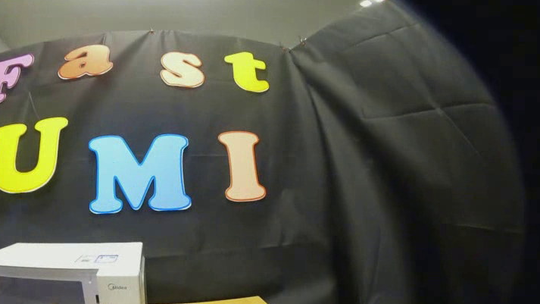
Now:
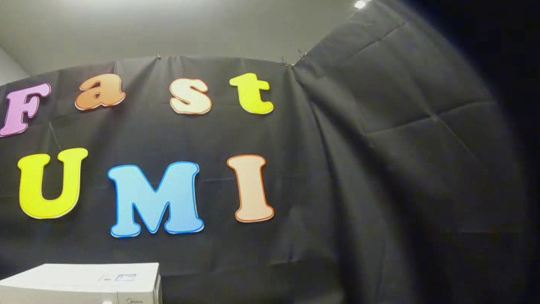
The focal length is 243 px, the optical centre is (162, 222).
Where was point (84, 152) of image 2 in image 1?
[64, 122]
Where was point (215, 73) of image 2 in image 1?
[210, 50]
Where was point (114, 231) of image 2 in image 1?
[93, 207]
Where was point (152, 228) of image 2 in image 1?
[135, 204]
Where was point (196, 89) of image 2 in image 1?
[189, 63]
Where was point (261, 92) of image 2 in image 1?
[257, 71]
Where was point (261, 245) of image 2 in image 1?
[251, 226]
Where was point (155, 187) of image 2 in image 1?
[140, 160]
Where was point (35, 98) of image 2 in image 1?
[17, 68]
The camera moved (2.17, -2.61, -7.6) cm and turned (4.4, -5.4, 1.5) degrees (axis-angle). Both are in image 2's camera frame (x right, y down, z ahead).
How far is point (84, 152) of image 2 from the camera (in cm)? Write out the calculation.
In image 1: (64, 122)
Lens distortion: too large to triangulate
Estimated depth ≈ 93.3 cm
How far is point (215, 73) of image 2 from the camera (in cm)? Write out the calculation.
In image 1: (210, 50)
Lens distortion: too large to triangulate
Estimated depth ≈ 96.2 cm
